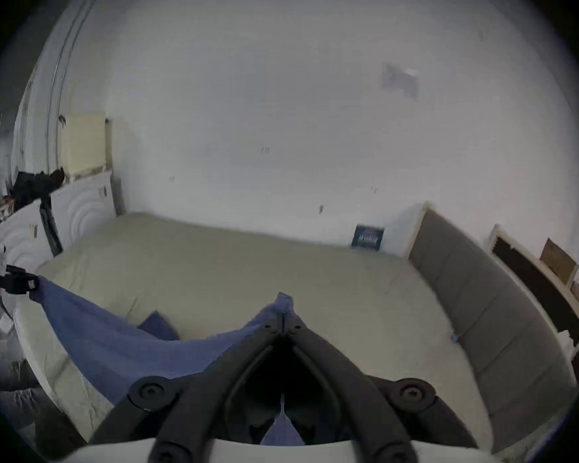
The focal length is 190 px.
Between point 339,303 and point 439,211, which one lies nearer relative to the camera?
point 339,303

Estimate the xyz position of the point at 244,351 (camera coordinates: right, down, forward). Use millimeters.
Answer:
(-20, 52, 70)

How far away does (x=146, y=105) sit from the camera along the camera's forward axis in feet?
2.767

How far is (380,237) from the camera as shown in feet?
3.548

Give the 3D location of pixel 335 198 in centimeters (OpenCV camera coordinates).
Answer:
(25.4, -18.5, 101.8)

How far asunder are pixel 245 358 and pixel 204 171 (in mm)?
1136

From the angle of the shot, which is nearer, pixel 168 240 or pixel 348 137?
pixel 348 137

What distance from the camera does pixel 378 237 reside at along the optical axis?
1.082 meters

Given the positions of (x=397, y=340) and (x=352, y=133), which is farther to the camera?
(x=352, y=133)

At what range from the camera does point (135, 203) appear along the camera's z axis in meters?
1.112

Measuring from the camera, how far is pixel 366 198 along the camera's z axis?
100.4 centimetres

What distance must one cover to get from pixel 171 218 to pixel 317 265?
3.313 ft

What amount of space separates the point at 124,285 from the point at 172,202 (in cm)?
66.9

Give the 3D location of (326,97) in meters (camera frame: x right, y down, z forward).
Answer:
(0.196, -0.697, 0.820)

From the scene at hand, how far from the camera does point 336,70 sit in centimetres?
74.7

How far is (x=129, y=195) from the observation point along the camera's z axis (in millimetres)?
1091

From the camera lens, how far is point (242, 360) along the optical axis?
0.211 ft

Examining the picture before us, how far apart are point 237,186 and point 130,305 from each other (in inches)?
31.66

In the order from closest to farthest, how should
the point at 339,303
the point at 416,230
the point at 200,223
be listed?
1. the point at 339,303
2. the point at 416,230
3. the point at 200,223

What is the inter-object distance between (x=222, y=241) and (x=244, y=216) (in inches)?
8.13

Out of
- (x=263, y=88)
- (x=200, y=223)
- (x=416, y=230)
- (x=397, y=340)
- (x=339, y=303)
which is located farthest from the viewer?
(x=200, y=223)

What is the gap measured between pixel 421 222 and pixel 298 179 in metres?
0.787

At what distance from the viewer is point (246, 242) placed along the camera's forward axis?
110.9cm
